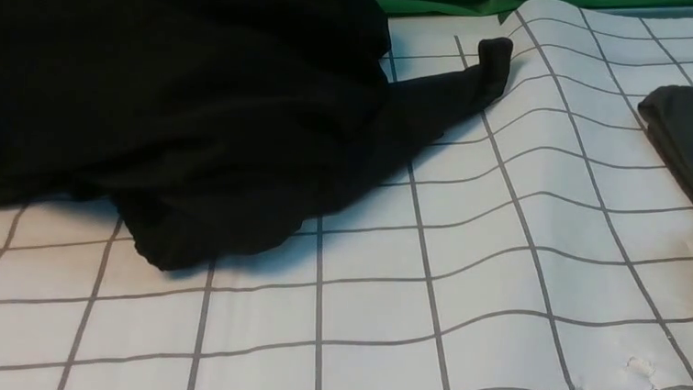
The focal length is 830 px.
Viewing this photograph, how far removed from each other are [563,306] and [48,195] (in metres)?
0.260

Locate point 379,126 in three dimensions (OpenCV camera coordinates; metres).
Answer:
(0.018, -0.036, 0.439)

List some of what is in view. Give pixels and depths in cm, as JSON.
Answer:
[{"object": "tablecloth", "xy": [385, 353], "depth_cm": 32.2}]

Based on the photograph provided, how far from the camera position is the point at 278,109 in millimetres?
366

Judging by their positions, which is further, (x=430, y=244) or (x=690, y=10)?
(x=690, y=10)

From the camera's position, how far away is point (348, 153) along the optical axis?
40.8 cm

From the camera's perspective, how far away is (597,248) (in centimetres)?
36.9

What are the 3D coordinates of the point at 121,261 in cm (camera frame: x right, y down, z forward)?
(-10.0, 3.1, 38.3)

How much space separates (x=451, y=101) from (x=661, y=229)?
14.6 centimetres

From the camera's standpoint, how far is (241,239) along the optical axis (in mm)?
364

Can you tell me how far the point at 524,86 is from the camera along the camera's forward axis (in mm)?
472

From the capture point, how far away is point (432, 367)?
1.030 feet

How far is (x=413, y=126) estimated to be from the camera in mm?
452

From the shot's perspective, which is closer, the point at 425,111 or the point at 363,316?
the point at 363,316

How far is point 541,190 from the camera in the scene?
400mm

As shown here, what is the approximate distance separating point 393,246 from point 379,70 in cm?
13.2

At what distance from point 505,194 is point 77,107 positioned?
0.198 metres

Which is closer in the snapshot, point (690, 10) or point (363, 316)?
point (363, 316)
